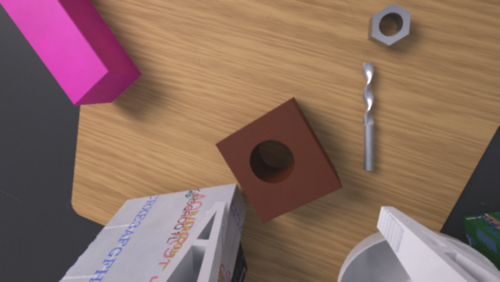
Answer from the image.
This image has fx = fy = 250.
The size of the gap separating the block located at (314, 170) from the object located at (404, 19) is 7 cm.
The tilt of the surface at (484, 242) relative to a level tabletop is 90 degrees.
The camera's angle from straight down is 17 degrees.
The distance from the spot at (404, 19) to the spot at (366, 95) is 6 cm.
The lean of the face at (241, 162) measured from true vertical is 90 degrees.
